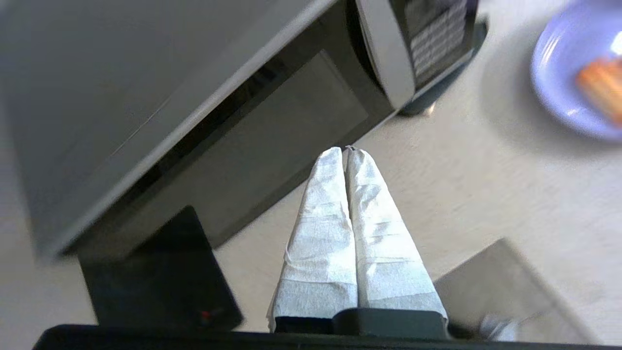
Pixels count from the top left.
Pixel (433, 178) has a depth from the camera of 435 mm.
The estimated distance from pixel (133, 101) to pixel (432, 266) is 390 mm.
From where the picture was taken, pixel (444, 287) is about 409 mm away.
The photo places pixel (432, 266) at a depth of 416 mm.
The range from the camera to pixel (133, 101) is 245 mm.
